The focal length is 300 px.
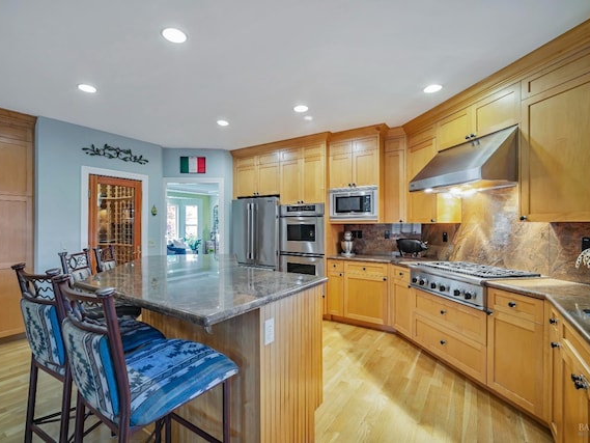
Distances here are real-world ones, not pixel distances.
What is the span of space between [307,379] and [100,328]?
47.9 inches

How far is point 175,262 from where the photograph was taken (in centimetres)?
275

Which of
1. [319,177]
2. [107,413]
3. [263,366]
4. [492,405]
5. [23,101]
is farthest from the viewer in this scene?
[319,177]

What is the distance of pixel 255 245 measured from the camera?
14.9ft

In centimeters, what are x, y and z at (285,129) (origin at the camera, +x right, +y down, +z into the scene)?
(-13, -120, 387)

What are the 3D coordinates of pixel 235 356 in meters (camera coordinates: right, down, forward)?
(-0.30, 0.67, 1.47)

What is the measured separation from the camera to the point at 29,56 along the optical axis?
2.10m

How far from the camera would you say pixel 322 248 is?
405 cm

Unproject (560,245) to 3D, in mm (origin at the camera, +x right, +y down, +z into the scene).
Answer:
(2019, 183, 2359)

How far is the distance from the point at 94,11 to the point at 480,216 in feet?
11.5

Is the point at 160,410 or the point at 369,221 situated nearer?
the point at 160,410

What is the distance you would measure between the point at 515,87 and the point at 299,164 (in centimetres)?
256

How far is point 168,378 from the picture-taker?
45.1 inches

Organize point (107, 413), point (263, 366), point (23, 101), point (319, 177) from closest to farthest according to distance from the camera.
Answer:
point (107, 413) → point (263, 366) → point (23, 101) → point (319, 177)

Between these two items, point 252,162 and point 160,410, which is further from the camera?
point 252,162

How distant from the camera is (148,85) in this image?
102 inches

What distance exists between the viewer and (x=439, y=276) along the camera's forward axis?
2.72 metres

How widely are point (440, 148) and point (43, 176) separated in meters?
4.45

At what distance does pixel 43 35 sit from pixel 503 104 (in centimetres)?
339

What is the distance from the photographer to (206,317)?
3.48 feet

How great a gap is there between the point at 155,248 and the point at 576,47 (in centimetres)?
493

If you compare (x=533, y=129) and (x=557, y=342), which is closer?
(x=557, y=342)

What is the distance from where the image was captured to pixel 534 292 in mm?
1957
